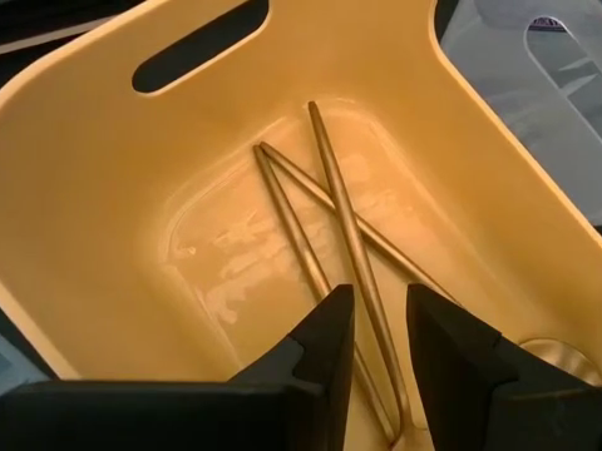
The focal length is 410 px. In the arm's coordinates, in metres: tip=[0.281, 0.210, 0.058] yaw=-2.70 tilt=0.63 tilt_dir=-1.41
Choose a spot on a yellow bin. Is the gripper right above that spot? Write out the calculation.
Yellow bin: pixel (49, 188)
Going straight down, the gripper lands at: (340, 311)
Gap right in the picture ≈ -0.086 m
Gap up in the picture ≈ 0.026 m
Picture right, in the arm's axes = (cos(yaw), sin(yaw)) = (cos(-2.70), sin(-2.70)) = (-0.904, -0.427)
Picture up, in the arm's axes = (-sin(yaw), cos(yaw)) = (0.427, -0.904)
Move = gap right · picture right + gap up · picture up = -0.086 · (-0.904, -0.427) + 0.026 · (0.427, -0.904) = (0.089, 0.013) m
Target = tip + move = (0.281, 0.210) + (0.089, 0.013) = (0.370, 0.223) m
Distance to move = √(0.089² + 0.013²) = 0.090 m
Lined up (within 0.02 m)? 0.090 ≥ 0.02, so no
